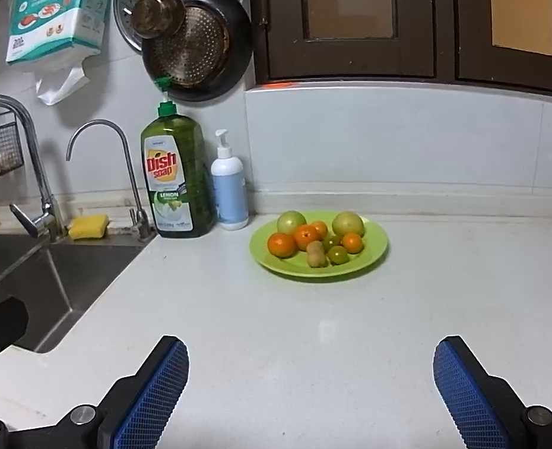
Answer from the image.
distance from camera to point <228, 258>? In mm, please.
Somewhere near 605 mm.
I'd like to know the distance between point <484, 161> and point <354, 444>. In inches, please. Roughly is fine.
Around 23 in.
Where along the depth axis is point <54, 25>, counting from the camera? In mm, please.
Close to 555 mm.
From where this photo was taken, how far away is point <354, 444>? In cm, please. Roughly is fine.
Depth: 27 cm.
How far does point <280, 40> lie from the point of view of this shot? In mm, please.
The depth is 681 mm.
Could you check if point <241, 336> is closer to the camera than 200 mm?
No
